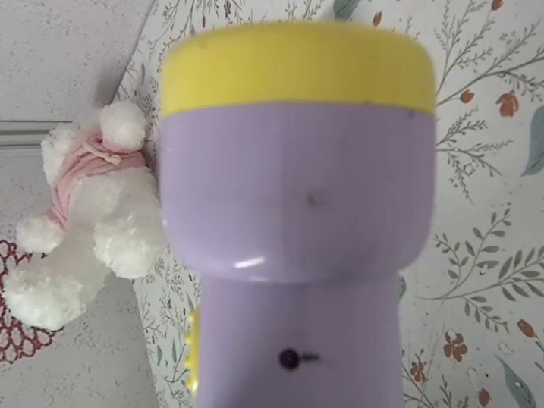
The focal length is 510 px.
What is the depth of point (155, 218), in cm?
53.8
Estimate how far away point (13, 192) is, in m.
0.803
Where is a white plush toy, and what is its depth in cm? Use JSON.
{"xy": [100, 232], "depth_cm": 51.2}
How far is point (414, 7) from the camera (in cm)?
29.4
